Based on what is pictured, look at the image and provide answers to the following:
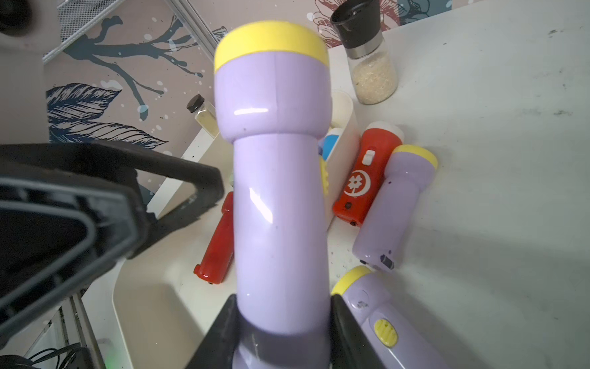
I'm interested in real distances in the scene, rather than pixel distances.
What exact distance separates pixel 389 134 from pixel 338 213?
10.3 cm

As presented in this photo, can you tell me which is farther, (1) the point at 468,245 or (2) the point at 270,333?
(1) the point at 468,245

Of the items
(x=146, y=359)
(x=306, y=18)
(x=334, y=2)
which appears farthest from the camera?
(x=306, y=18)

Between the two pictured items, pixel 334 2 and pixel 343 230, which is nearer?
pixel 343 230

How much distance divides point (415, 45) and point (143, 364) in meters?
0.56

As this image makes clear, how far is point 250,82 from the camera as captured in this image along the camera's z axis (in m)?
0.07

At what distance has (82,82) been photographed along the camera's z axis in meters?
0.50

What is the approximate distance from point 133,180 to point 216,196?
0.06 metres

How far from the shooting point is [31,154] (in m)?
0.09

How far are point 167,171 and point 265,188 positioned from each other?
0.07 metres

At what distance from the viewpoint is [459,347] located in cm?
17.9

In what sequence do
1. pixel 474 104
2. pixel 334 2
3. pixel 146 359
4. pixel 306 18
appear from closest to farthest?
pixel 146 359, pixel 474 104, pixel 334 2, pixel 306 18

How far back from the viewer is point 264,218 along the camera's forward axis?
0.07 meters

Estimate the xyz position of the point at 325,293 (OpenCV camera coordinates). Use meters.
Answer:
(0.010, 0.036, 0.081)

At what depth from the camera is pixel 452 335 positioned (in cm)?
18.4

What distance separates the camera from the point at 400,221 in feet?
0.71

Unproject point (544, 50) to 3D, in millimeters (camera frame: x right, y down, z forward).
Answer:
(289, -146, 270)

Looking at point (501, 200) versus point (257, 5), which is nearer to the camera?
point (501, 200)

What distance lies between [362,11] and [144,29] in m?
0.62

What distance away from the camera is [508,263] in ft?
0.62

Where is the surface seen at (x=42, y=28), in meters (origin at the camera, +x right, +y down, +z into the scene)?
(-0.116, -0.066, 0.095)

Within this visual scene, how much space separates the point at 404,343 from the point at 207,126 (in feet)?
1.69

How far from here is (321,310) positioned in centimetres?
7.8
